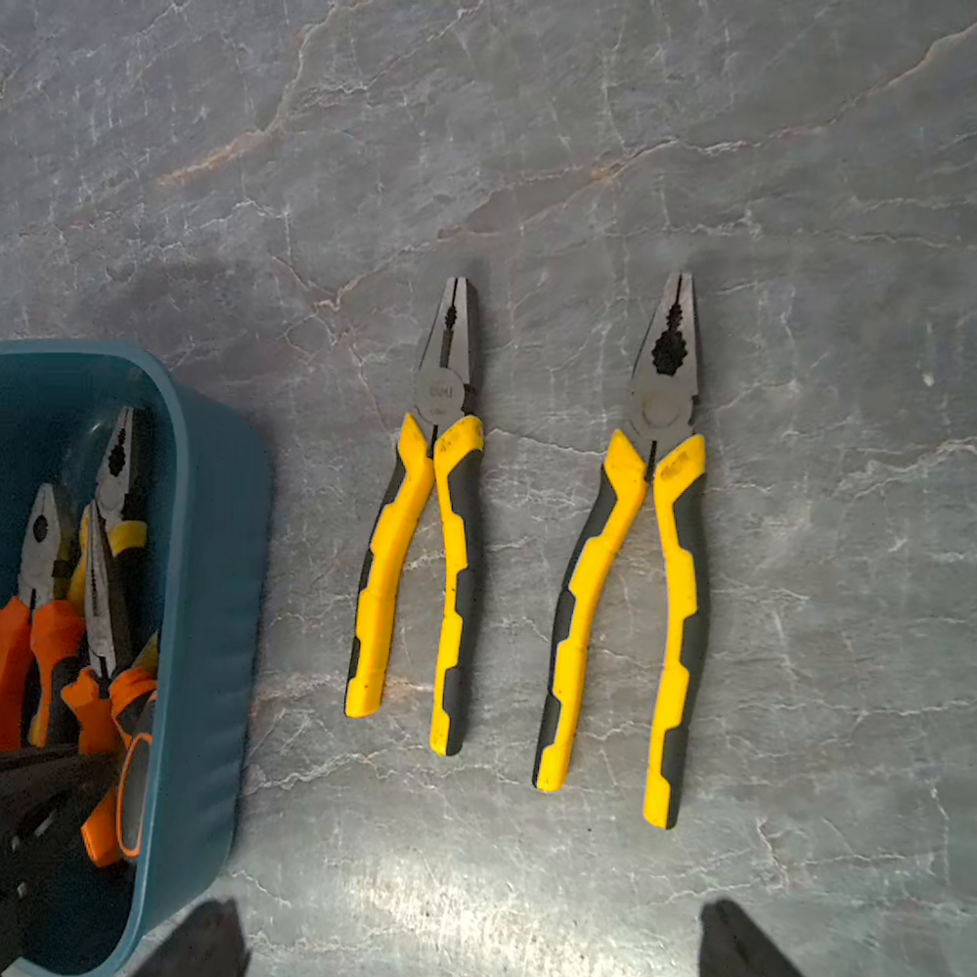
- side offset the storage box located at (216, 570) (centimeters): left 10.2
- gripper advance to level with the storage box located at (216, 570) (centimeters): 18.0
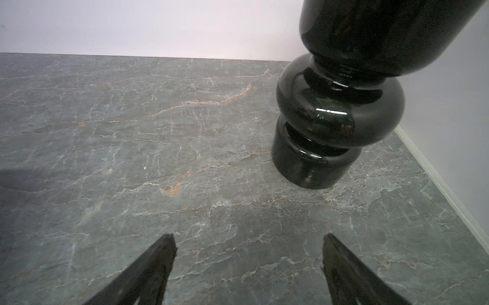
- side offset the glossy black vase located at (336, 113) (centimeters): right 6.4
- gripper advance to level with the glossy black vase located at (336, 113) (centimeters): 5.9
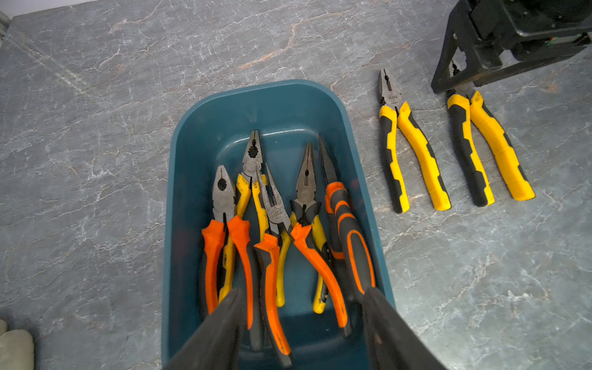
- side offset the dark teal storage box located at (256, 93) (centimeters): left 4.2
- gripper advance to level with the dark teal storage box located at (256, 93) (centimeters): 16.2
